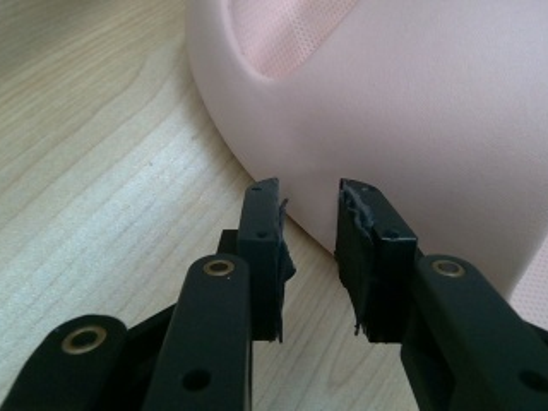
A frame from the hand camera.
1. From where the camera sits, does the spot at (153, 67) lie nearer than the spot at (476, 156)?
no
2. ok so the spot at (307, 237) and the spot at (329, 172), which one is further away from the camera in this shot
the spot at (307, 237)
3. In this image, which is closer: the spot at (209, 136) or the spot at (468, 67)?
the spot at (468, 67)
